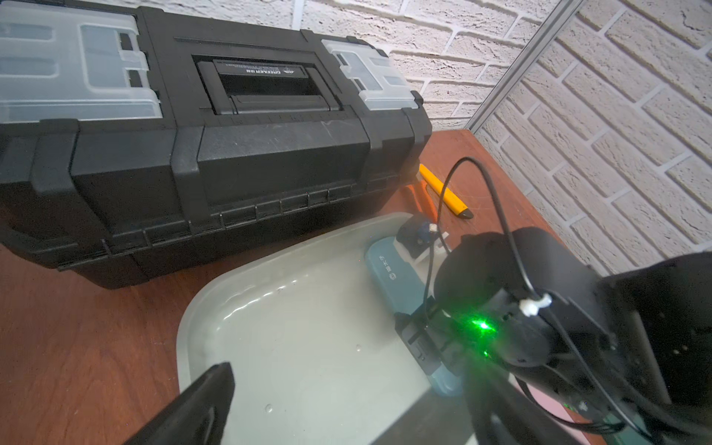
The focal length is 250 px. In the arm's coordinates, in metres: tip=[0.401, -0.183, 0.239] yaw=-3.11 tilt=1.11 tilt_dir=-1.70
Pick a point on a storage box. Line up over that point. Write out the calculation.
Storage box: pixel (194, 138)
Going straight down, the gripper lands at: (289, 401)
Offset right in the picture ≈ -0.110 m
Offset up in the picture ≈ 0.150 m
Picture right, in the arm's axes = (cos(yaw), sin(yaw)) = (cos(-3.11), sin(-3.11)) = (-1.000, -0.032)
Picture up, in the arm's axes = (-sin(yaw), cos(yaw)) = (0.032, -1.000)
Move = offset right × picture right + offset up × picture up = -0.110 × (-1.000, -0.032) + 0.150 × (0.032, -1.000) = (0.115, -0.146) m
Target = tip + move = (0.401, -0.183) + (0.115, -0.146) = (0.516, -0.329) m
Length of the move = √(0.115² + (-0.146)²) = 0.186 m
Lined up before moving (within 0.02 m)? 0.186 ≥ 0.02, so no
